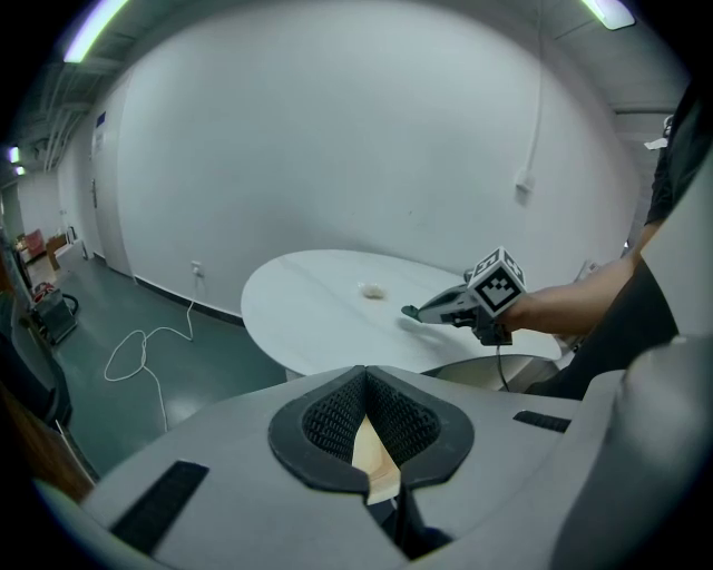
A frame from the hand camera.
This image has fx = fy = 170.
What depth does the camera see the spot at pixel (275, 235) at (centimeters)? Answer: 77.1
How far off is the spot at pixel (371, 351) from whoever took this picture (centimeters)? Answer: 29.9
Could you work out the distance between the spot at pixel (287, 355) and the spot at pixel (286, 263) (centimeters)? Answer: 33.3
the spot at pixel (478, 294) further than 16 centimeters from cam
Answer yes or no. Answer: yes
